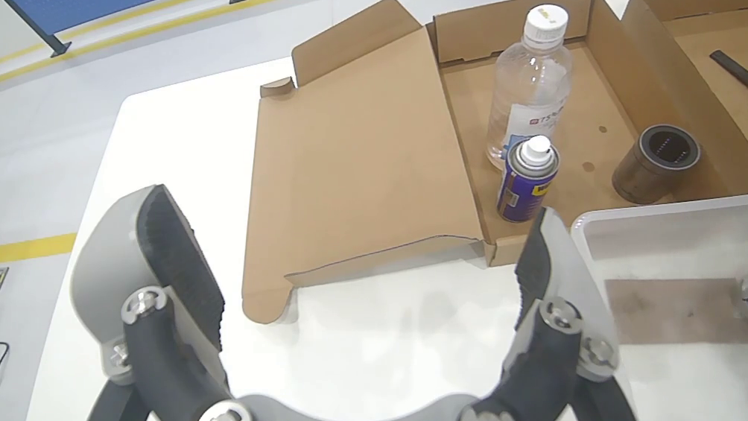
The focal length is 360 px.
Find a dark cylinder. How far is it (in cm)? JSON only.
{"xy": [653, 160], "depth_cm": 31.0}
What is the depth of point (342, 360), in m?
0.35
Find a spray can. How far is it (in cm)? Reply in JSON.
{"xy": [529, 179], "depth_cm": 30.7}
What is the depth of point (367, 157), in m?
0.41
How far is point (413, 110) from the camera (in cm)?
41.4
